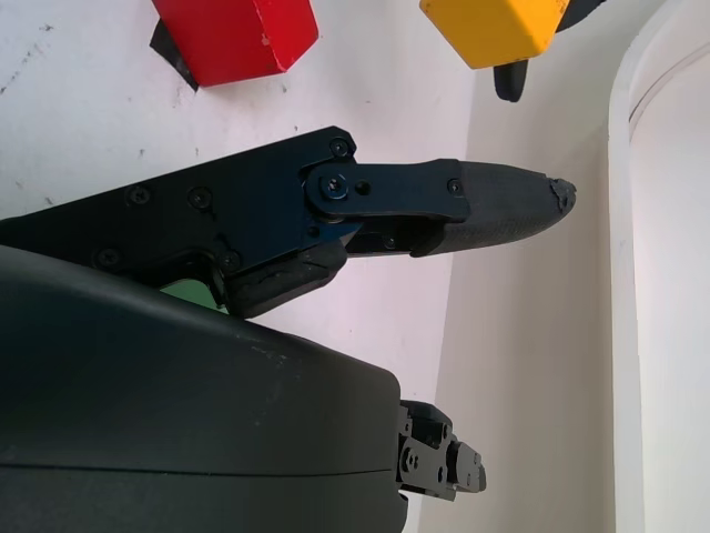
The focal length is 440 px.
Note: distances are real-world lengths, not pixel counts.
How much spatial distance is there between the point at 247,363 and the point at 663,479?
62.6cm

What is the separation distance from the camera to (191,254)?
7.7 centimetres

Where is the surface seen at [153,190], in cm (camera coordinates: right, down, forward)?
(-3.7, -1.3, 7.5)

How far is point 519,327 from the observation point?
621mm

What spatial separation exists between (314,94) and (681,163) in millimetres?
605

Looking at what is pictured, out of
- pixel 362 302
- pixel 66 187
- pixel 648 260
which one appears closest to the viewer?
pixel 66 187

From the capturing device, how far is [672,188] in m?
0.63

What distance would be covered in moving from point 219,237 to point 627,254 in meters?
0.57

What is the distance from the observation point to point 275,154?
0.09 metres

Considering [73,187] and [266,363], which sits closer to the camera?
[266,363]

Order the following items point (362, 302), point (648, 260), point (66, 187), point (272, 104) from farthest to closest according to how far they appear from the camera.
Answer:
point (648, 260)
point (362, 302)
point (272, 104)
point (66, 187)

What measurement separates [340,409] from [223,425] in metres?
0.03

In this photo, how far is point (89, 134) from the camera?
0.16m

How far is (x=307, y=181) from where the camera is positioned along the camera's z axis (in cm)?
8.5

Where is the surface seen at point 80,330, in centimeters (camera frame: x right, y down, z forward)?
(-3.4, 0.7, 5.1)

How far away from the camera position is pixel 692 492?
0.50 meters

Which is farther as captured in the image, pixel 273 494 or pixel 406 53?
pixel 406 53

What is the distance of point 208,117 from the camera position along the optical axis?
0.21 m

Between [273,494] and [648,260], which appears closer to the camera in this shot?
[273,494]

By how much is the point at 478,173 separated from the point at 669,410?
593mm

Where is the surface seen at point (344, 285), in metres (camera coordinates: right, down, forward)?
(-0.016, 0.015, 0.357)

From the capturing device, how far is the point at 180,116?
198 millimetres

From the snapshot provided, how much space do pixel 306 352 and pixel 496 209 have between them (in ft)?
0.17
